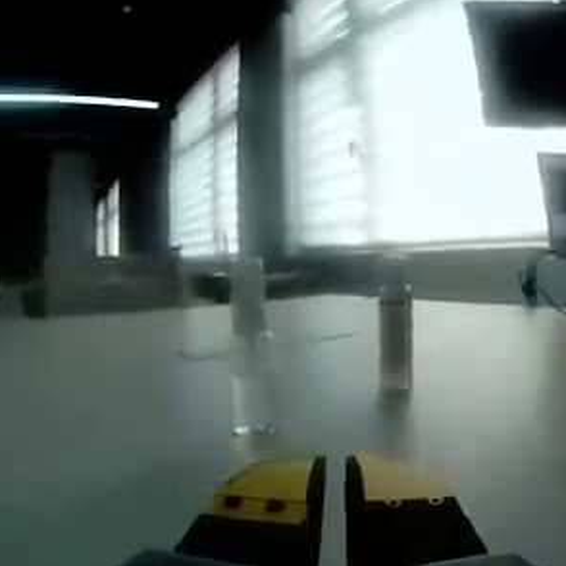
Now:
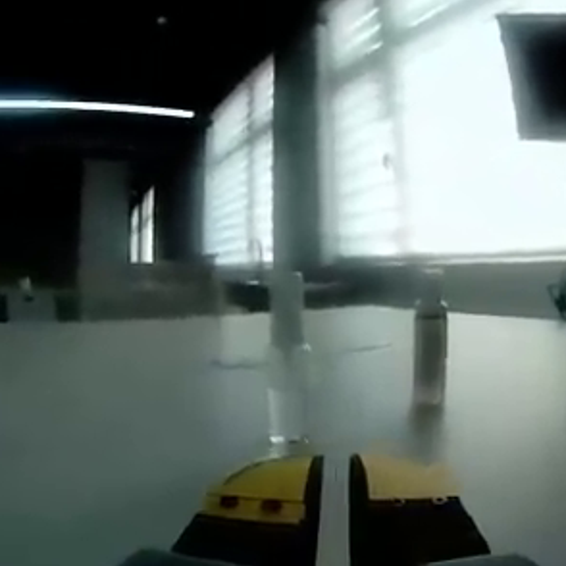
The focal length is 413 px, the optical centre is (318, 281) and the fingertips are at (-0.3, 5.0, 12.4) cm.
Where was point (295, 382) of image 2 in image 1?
[258, 370]
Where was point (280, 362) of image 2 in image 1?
[242, 350]
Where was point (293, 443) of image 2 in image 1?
[258, 433]
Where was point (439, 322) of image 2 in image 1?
[404, 308]
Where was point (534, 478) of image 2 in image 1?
[507, 465]
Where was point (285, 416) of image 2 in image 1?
[249, 404]
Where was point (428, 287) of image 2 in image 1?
[391, 274]
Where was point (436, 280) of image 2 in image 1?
[398, 266]
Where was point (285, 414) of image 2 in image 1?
[249, 402]
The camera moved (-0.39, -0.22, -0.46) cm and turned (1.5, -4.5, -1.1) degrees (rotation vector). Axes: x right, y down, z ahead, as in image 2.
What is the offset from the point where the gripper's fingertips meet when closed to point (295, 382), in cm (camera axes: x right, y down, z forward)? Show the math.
Match in image 1: (258, 370)
Lens distortion: small
Corrected for the turn = (258, 370) rotated by (-1.5, 4.5, 1.1) degrees = (289, 380)
Disparity in x = 289 - 295 = -6 px, too small to triangulate
Depth by eye ≈ 27.9 cm
Right of the camera ≈ -1.6 cm
Down from the camera ≈ 7.0 cm
Offset = (right, down, depth) - fingertips = (-1.6, 7.0, 27.9) - (-0.3, 5.0, 12.4) = (-1.3, 2.0, 15.5) cm
Is that point where the fingertips would close? no
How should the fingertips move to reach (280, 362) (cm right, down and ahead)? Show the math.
Match in image 1: (242, 350)
Lens distortion: small
Corrected for the turn = (242, 350) rotated by (-1.5, 4.5, 1.1) degrees = (273, 359)
Disparity in x = 273 - 280 = -7 px, too small to triangulate
Depth by eye ≈ 28.0 cm
Right of the camera ≈ -2.7 cm
Down from the camera ≈ 5.6 cm
Offset = (right, down, depth) - fingertips = (-2.7, 5.6, 28.0) - (-0.3, 5.0, 12.4) = (-2.4, 0.6, 15.6) cm
Is that point where the fingertips would close? no
